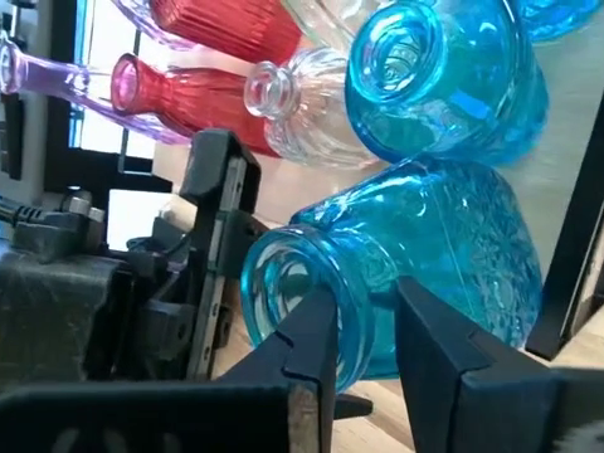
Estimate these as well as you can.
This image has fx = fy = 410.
Vertical direction in the photo, the ribbed red vase at (194, 96) to the blue vase at (425, 224): down.
the depth move for the ribbed red vase at (194, 96) to reach the blue vase at (425, 224), relative to the camera, is closer
Increasing the gripper's distance from the blue vase at (425, 224) requires a lateral move to the left.
In this photo, the way the ribbed red vase at (194, 96) must go, left or right, to reach the blue vase at (425, 224) is right.
